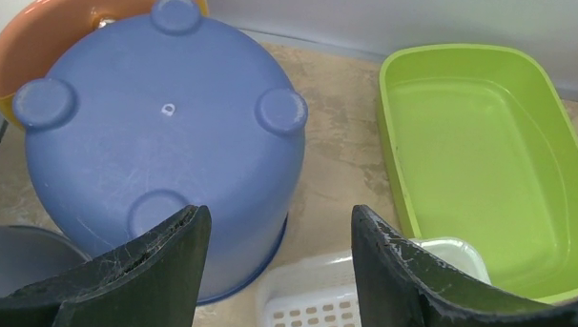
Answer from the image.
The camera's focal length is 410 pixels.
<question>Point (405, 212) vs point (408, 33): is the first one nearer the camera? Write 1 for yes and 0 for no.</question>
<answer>1</answer>
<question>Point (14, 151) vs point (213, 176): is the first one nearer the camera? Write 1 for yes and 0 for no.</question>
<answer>0</answer>
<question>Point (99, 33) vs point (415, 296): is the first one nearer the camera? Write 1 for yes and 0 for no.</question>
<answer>0</answer>
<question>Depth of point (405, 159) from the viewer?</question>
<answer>597 mm</answer>
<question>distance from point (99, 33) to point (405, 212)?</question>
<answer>372 mm</answer>
